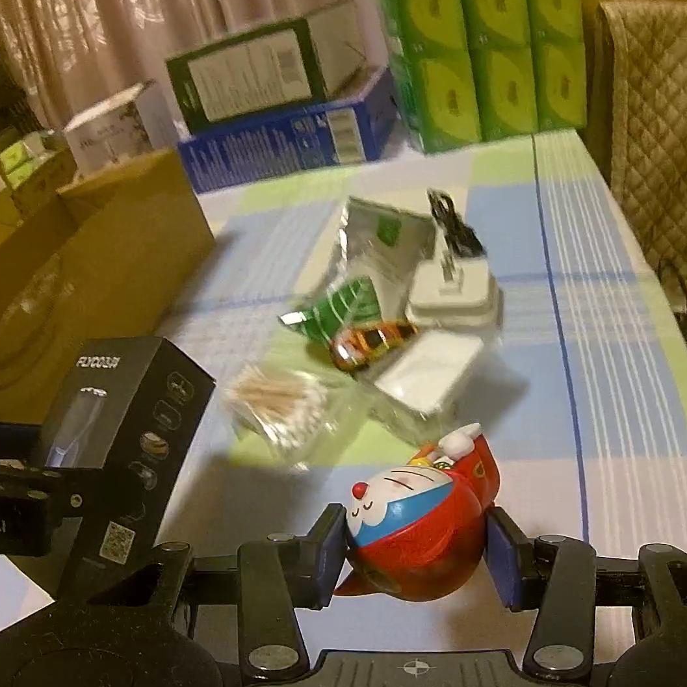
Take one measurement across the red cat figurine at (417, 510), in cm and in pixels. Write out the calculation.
Real span ≈ 3.7 cm
Opposite edges: (350, 501), (485, 520)
Span in pixels = √((485 - 350)² + (520 - 501)²) = 136 px
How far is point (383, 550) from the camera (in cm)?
11.9
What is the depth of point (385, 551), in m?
0.119
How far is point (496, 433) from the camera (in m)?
0.290
